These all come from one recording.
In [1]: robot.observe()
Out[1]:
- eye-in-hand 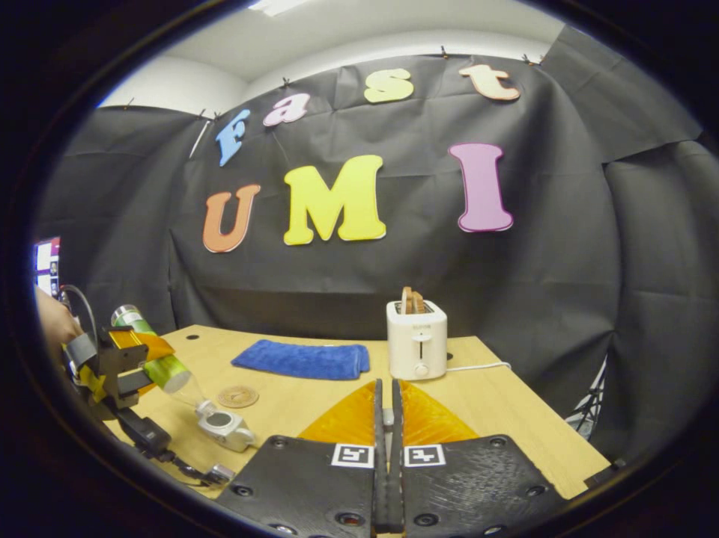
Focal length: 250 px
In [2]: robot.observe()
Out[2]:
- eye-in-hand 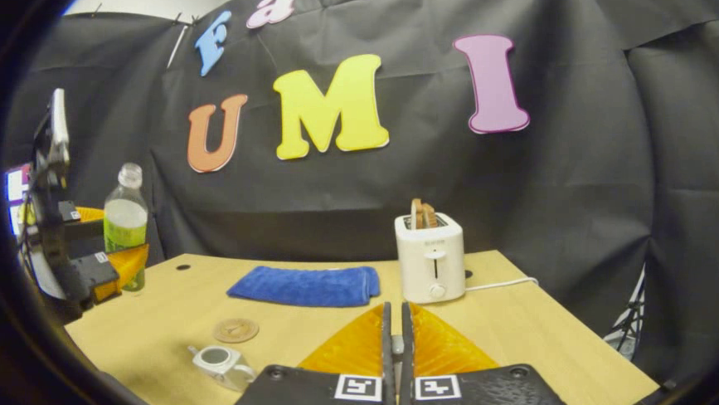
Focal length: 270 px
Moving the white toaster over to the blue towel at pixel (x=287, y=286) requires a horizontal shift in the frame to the left.
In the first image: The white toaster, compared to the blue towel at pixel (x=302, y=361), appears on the right side in the image.
